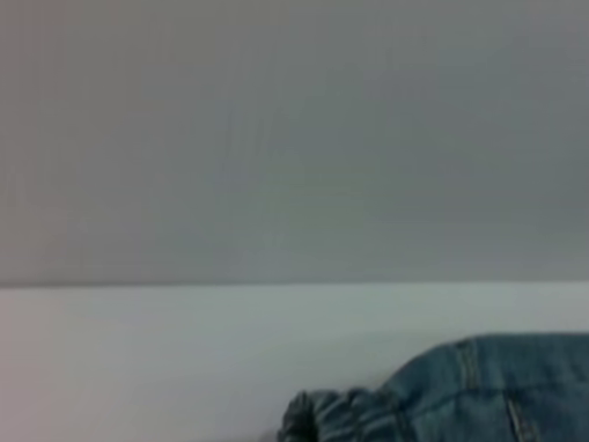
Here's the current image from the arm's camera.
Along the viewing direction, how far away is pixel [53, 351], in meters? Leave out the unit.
0.343

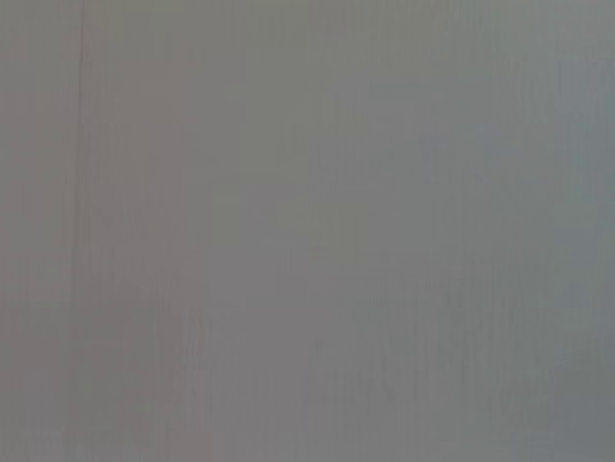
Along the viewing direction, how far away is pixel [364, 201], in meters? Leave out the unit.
0.463

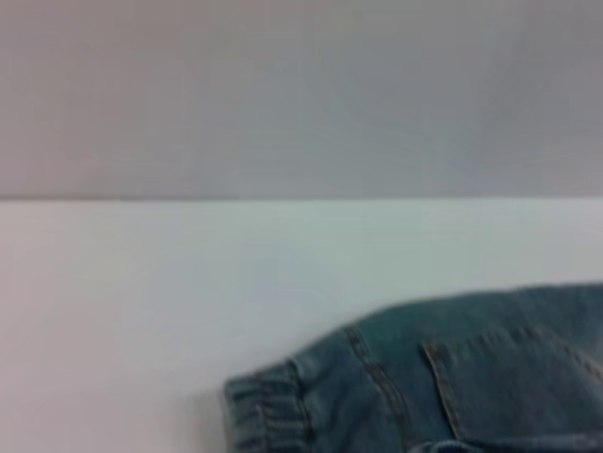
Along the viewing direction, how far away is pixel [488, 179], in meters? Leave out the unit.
0.506

